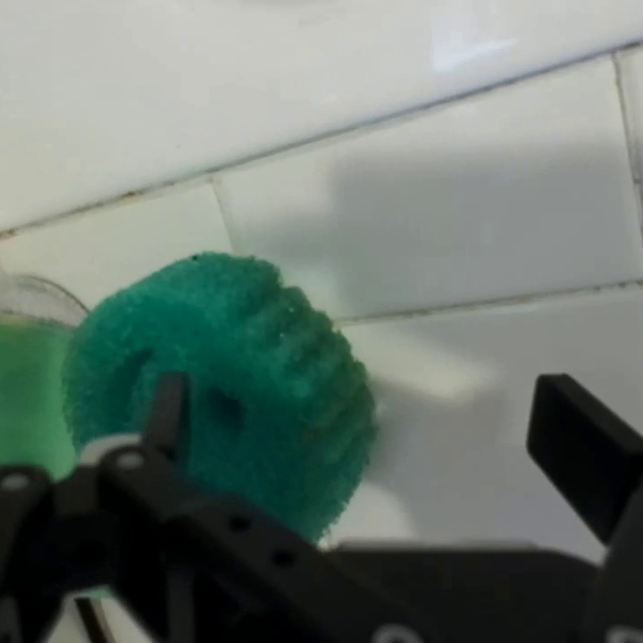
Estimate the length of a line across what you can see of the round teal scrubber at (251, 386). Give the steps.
Actual span: about 9.3 cm
Opposite edges: (84, 320), (374, 435)
Span in pixels = sqrt((374 - 84)^2 + (435 - 320)^2) = 312 px
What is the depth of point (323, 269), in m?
0.200
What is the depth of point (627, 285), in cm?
16.3
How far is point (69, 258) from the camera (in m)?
0.246
